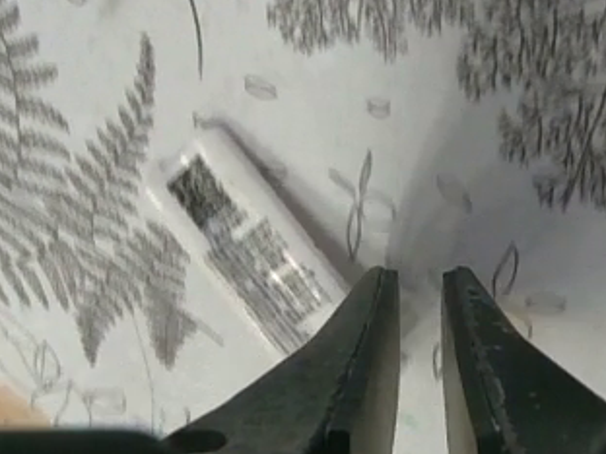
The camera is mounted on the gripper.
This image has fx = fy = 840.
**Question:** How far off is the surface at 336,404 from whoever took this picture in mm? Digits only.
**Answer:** 86

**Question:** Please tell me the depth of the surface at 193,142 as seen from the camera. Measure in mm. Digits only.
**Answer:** 157

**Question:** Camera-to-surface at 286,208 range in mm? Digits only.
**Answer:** 157

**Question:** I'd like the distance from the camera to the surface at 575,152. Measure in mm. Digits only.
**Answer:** 131

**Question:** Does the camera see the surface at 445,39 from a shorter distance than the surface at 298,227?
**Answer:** yes

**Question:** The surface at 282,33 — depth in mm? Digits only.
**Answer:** 141

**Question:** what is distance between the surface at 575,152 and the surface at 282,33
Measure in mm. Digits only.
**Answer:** 52

